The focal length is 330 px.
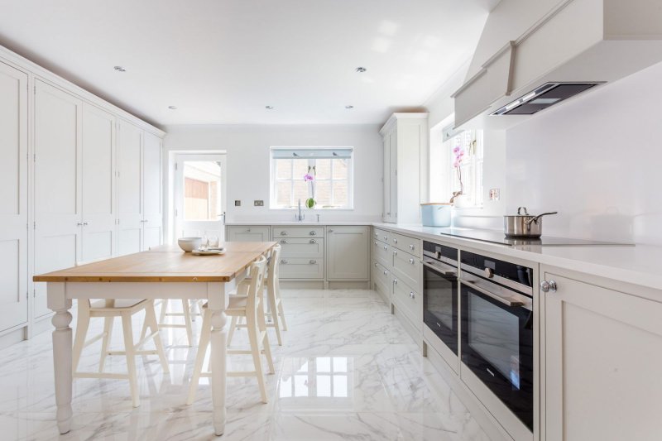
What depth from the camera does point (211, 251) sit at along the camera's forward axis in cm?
238

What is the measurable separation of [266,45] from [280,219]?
295 centimetres

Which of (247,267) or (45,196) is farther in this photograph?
(45,196)

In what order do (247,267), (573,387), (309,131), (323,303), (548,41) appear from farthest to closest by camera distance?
(309,131) → (323,303) → (247,267) → (548,41) → (573,387)

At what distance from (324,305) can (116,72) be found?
3264 millimetres

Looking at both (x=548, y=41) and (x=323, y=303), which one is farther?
(x=323, y=303)

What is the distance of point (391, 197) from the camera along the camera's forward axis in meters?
4.65

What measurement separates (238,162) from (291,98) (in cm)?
171

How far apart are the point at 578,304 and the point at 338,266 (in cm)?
378

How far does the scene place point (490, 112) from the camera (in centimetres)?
203

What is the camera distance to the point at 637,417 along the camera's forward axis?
0.83 metres

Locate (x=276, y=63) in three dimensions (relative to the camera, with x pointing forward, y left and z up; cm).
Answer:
(311, 51, 147)

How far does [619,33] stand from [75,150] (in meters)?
4.26

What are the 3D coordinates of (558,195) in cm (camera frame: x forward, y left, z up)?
(195, -133, 15)

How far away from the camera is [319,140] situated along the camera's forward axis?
5.30 metres

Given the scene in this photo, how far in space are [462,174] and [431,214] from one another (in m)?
0.64

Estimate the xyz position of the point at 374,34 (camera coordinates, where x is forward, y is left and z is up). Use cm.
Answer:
(260, -34, 145)

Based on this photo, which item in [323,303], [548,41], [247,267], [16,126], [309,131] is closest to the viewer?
[548,41]

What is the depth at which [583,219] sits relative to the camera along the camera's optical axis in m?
1.74

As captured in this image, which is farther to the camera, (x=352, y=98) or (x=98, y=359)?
(x=352, y=98)

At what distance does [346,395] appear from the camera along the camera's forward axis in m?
1.96

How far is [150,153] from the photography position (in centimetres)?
489

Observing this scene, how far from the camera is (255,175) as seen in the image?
5328mm
